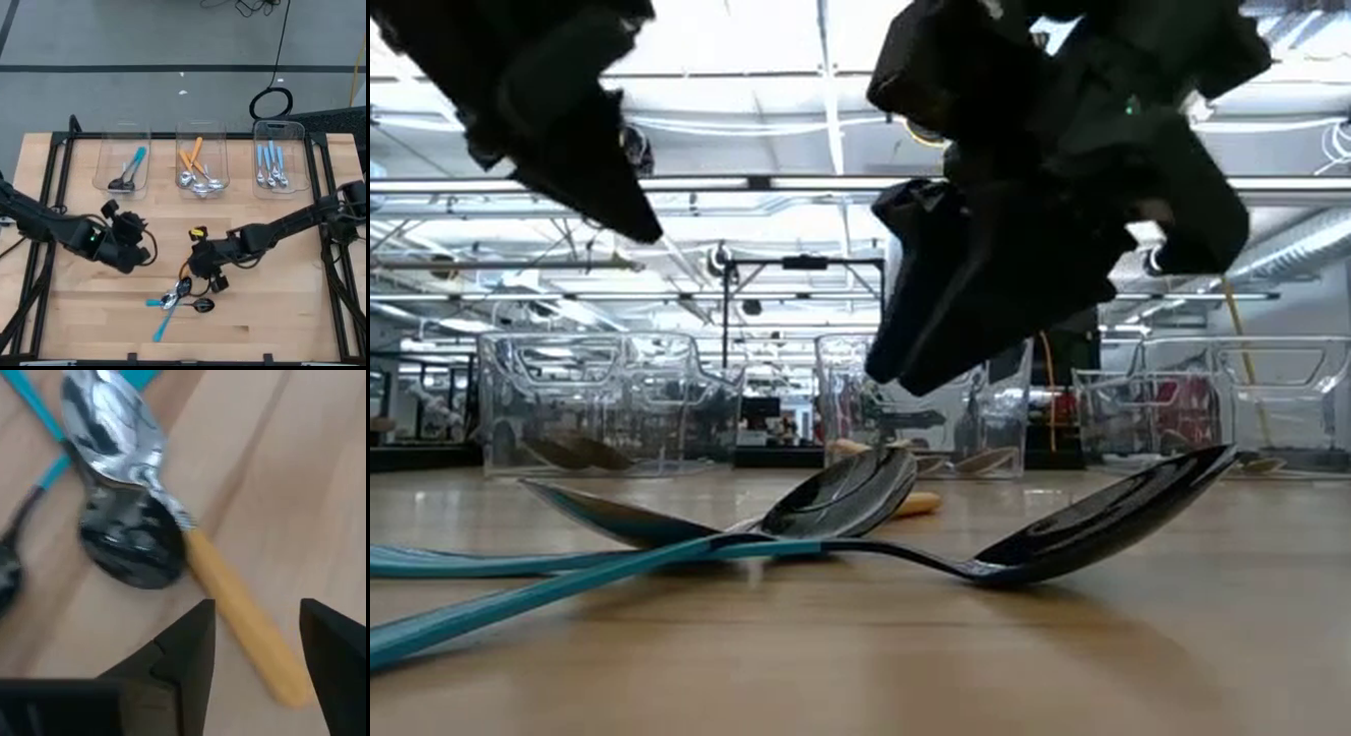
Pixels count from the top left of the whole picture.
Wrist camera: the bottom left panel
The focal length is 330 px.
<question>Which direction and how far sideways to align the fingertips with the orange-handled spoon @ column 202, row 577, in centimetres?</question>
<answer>Left 2.1 centimetres.</answer>
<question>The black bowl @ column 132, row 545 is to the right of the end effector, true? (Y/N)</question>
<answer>N.</answer>
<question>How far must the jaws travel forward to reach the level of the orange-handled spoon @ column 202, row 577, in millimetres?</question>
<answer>~46 millimetres.</answer>
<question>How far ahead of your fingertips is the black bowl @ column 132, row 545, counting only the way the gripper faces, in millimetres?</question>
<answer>~34 millimetres.</answer>
